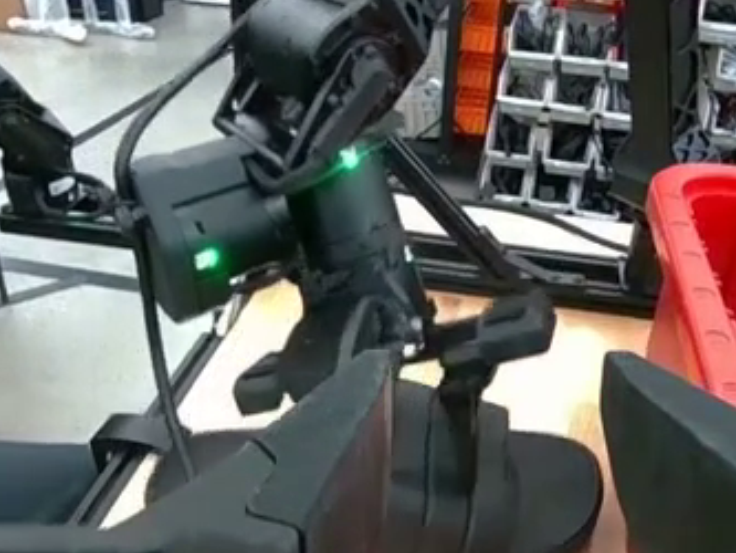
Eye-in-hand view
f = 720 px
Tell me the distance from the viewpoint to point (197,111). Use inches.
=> Approx. 132.2 inches
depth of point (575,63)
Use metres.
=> Approx. 2.046 metres
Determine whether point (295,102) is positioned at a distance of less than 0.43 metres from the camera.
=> Yes
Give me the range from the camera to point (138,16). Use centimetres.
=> Approx. 464.7 centimetres
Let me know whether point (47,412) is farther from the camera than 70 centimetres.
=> Yes
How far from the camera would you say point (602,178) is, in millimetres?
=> Approx. 2185 millimetres
